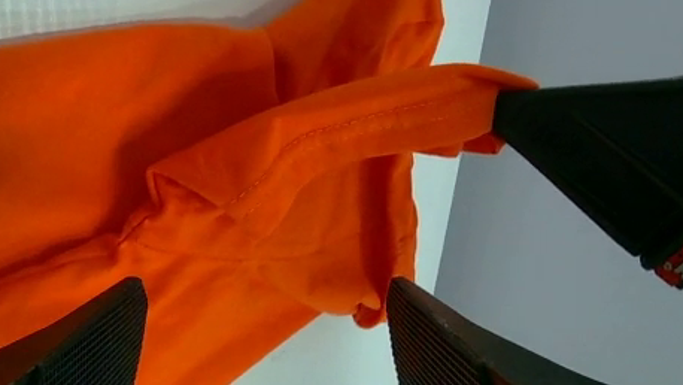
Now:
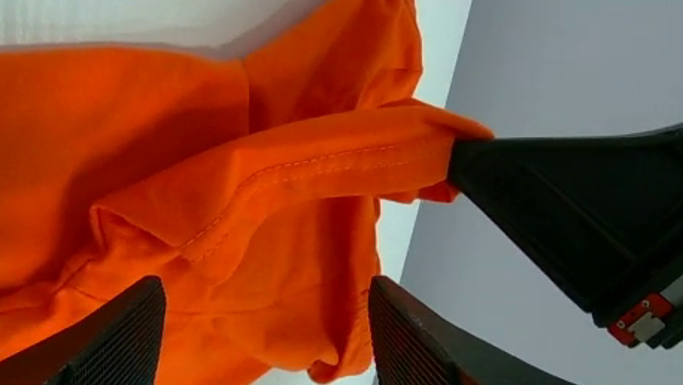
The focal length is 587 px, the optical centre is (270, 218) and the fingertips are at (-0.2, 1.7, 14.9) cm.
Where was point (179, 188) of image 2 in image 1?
[224, 153]
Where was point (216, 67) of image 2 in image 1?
[242, 35]
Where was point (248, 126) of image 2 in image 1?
[275, 85]
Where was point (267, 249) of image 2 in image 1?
[309, 203]
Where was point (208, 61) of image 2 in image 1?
[233, 30]
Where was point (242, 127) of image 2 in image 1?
[270, 87]
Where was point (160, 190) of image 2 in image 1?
[206, 155]
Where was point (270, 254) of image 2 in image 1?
[312, 206]
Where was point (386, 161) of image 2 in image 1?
[427, 118]
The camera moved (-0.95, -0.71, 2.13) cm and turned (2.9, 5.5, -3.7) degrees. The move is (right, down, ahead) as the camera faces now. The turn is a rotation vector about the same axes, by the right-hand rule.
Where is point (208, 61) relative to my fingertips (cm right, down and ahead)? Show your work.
Match in image 1: (233, 30)
Lens distortion: small
Without the rotation = (233, 30) rotated by (-2.9, -5.5, 3.7) degrees = (188, 57)
Disparity in x = 188 - 208 = -20 px
Pixels from centre = 188 - 270 = -82 px
Depth = (focal length · move right - pixels from centre · move ahead) / disparity = (587 · (-0.95) - (-82) · 2.13) / (-20) = (-557.65 - (-174.66)) / (-20) = -382.99 / (-20) = 19.1 cm
Right of the camera = (x - centre x) · depth / focal length = (208 - 270) · 19.1 / 587 = -2.0 cm
Down from the camera = (y - centre y) · depth / focal length = (61 - 218) · 19.1 / 587 = -5.1 cm
Offset = (right, down, depth) - fingertips = (-2.0, -5.1, 19.1) - (-0.2, 1.7, 14.9) = (-1.8, -6.8, 4.2) cm
Between the fingers? no
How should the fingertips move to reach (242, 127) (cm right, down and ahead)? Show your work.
Match in image 1: (270, 87)
Lens distortion: small
Without the rotation = (270, 87) rotated by (-2.9, -5.5, 3.7) degrees = (221, 116)
Disparity in x = 221 - 242 = -21 px
Pixels from centre = 221 - 270 = -49 px
Depth = (focal length · move right - pixels from centre · move ahead) / disparity = (587 · (-0.95) - (-49) · 2.13) / (-21) = (-557.65 - (-104.37)) / (-21) = -453.28 / (-21) = 21.6 cm
Right of the camera = (x - centre x) · depth / focal length = (242 - 270) · 21.6 / 587 = -1.0 cm
Down from the camera = (y - centre y) · depth / focal length = (127 - 218) · 21.6 / 587 = -3.3 cm
Offset = (right, down, depth) - fingertips = (-1.0, -3.3, 21.6) - (-0.2, 1.7, 14.9) = (-0.8, -5.0, 6.7) cm
Between the fingers? no
